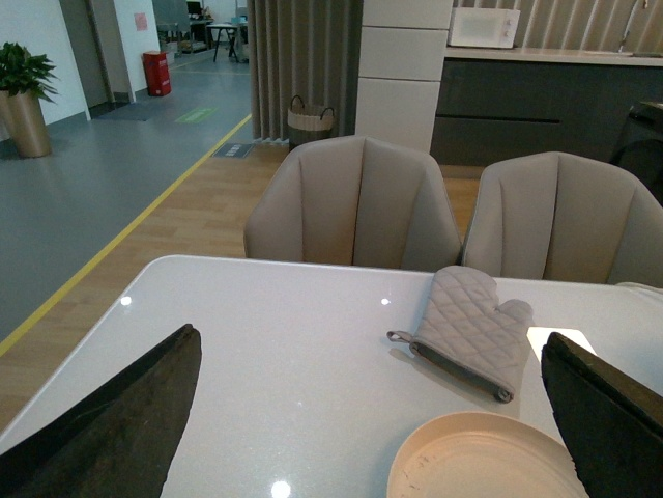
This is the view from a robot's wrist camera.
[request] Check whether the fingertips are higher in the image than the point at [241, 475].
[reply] Yes.
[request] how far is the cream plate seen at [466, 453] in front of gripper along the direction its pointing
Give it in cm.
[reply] The cream plate seen at [466, 453]: 19.8 cm.
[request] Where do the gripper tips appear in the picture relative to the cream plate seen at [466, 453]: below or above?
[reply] The gripper tips appear above the cream plate seen at [466, 453] in the picture.
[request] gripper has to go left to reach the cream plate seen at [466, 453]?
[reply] No
